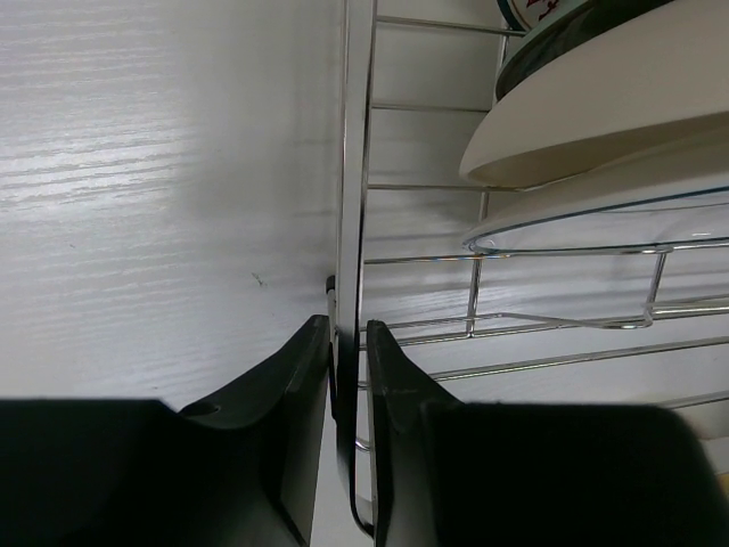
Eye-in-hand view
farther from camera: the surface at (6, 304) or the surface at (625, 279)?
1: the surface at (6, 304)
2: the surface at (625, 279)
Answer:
2: the surface at (625, 279)
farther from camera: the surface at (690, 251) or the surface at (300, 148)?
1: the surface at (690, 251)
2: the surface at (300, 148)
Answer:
1: the surface at (690, 251)
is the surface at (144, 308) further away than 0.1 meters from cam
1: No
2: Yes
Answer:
2: Yes
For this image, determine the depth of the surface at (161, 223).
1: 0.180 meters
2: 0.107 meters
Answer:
1: 0.180 meters
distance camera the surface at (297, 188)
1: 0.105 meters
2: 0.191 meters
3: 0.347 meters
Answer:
2: 0.191 meters
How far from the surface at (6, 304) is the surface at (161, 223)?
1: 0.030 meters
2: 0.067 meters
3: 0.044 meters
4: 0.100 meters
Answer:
2: 0.067 meters
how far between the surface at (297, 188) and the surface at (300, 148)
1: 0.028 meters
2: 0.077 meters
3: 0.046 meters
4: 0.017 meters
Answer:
4: 0.017 meters
